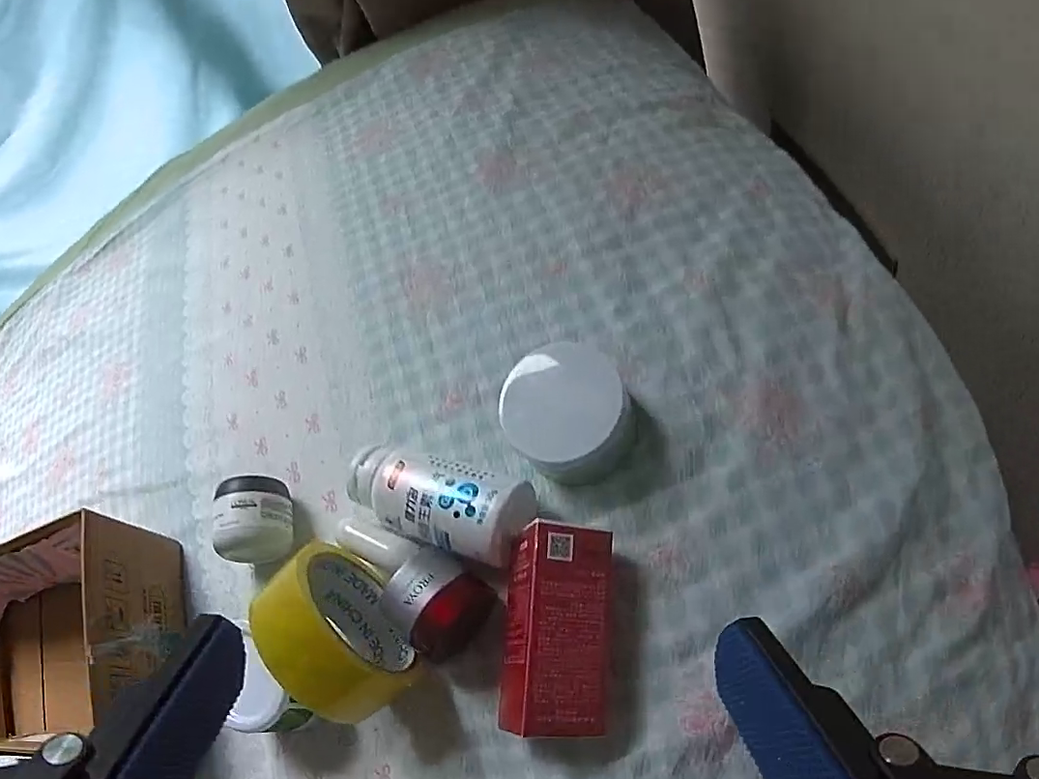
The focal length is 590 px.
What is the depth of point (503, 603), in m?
0.323
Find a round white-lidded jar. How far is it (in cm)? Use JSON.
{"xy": [567, 411], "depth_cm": 30.1}
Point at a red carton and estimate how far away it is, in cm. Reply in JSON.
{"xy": [557, 630], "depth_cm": 26.3}
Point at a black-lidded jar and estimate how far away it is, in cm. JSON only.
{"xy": [253, 519], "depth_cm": 35.2}
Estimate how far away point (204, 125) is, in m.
0.821
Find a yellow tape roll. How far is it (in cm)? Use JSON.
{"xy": [334, 644], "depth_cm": 26.2}
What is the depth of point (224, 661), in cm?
10.0
